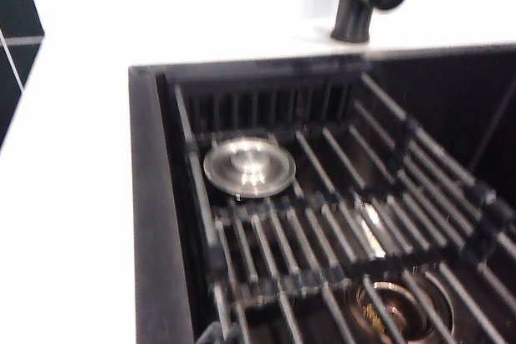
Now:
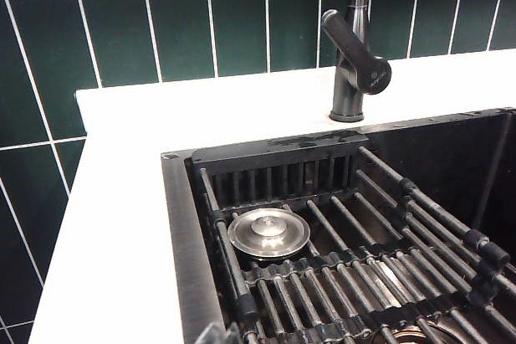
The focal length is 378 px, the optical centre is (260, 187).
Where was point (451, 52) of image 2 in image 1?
out of view
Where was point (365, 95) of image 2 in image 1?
[373, 13]
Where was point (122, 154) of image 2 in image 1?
[84, 63]
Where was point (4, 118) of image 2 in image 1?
out of view
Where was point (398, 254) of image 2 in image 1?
[389, 198]
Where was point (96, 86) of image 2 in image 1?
out of view
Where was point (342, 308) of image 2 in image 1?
[322, 255]
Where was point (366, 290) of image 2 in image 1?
[350, 237]
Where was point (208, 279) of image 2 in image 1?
[171, 224]
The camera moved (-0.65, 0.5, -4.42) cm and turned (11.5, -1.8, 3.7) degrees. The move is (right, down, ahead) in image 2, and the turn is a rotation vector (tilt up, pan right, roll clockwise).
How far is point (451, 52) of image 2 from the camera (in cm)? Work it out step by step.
In image 1: out of view, so can't triangulate
Depth ≈ 62.2 cm
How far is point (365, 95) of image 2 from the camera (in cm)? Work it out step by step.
In image 1: (373, 13)
Lens distortion: small
Without the rotation = (373, 13) rotated by (-11.5, 1.8, -3.7) degrees = (369, 90)
Parallax in y = 90 - 95 = -5 px, too small to triangulate
Depth ≈ 61.6 cm
